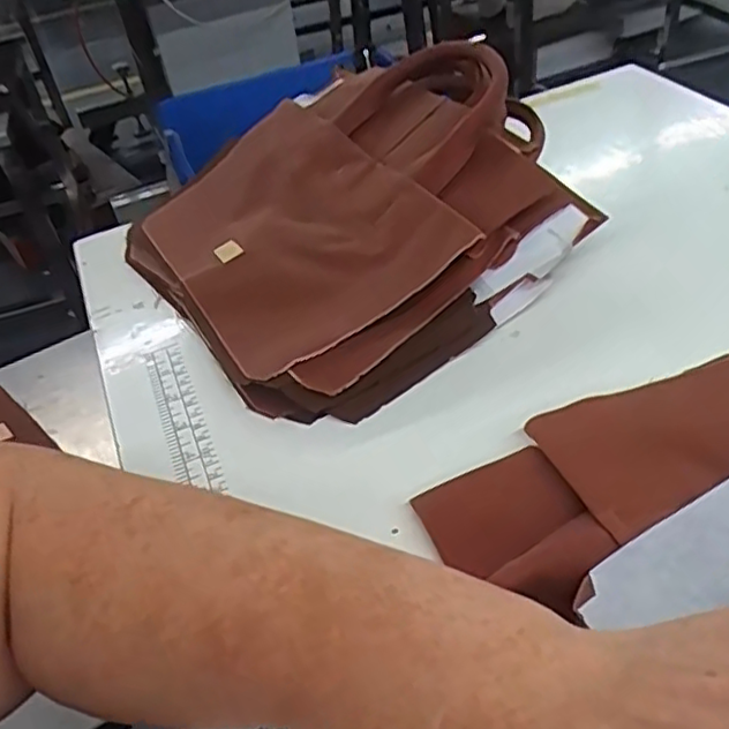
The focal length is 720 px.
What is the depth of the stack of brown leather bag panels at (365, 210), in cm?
47.9
